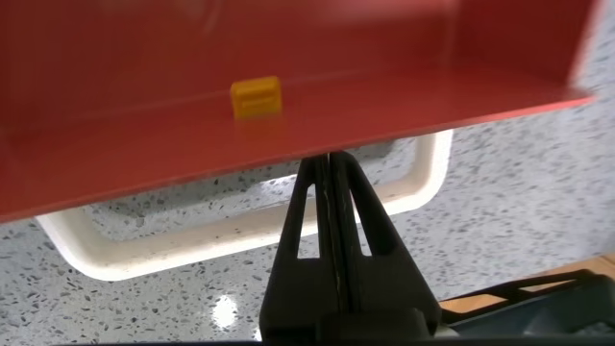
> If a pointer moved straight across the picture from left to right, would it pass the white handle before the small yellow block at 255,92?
yes
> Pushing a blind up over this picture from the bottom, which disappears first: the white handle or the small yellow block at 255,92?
the white handle
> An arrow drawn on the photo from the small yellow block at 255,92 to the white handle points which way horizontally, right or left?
left
